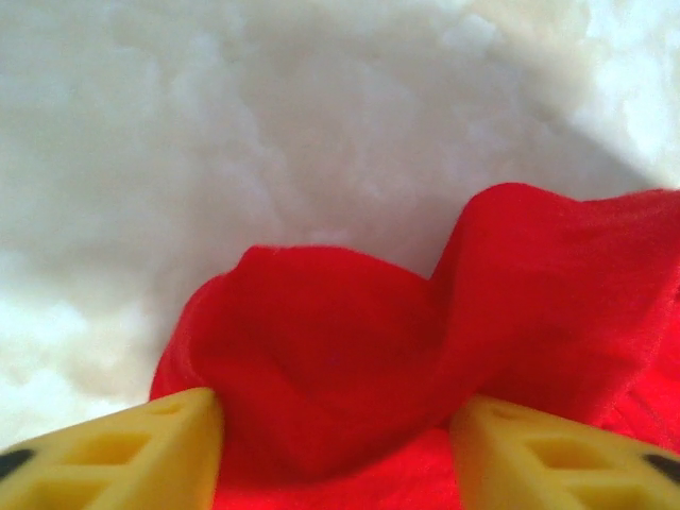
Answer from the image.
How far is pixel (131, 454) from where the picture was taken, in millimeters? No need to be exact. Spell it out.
Seventy-three millimetres.
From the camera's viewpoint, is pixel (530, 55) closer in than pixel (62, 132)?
No.
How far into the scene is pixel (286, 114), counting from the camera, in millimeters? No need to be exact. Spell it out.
One hundred thirty-two millimetres.
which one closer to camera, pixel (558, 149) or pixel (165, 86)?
Pixel (165, 86).
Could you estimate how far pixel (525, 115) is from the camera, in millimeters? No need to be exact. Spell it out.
One hundred fifty-three millimetres.
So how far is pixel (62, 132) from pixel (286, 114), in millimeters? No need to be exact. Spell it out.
Sixty-four millimetres.
